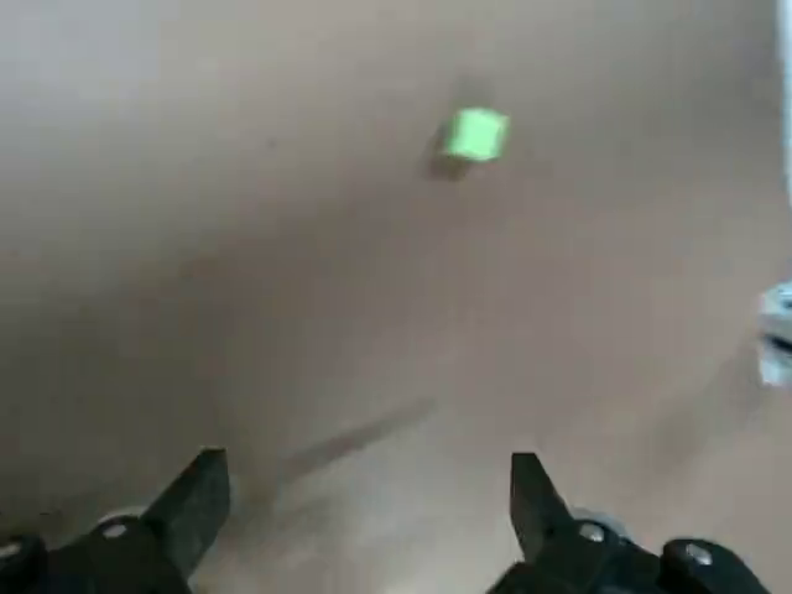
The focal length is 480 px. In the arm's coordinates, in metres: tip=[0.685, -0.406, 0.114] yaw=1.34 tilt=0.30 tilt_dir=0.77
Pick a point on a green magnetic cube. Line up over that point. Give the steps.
Green magnetic cube: at (477, 139)
Going straight down, the gripper lands at: (335, 342)
Gap right in the picture ~ 0.071 m
Gap up in the picture ~ 0.103 m
Picture right, in the arm's axes = (cos(yaw), sin(yaw)) = (cos(1.34), sin(1.34)) = (0.229, 0.973)
Picture up, in the arm's axes = (-sin(yaw), cos(yaw)) = (-0.973, 0.229)
Move = gap right * picture right + gap up * picture up = 0.071 * (0.229, 0.973) + 0.103 * (-0.973, 0.229) = (-0.084, 0.093) m
New position = tip + move = (0.685, -0.406) + (-0.084, 0.093) = (0.601, -0.313) m
Length of the move = sqrt((-0.084)**2 + 0.093**2) = 0.125 m
Lined up before moving (within 0.02 m)? 0.125 >= 0.02, so no
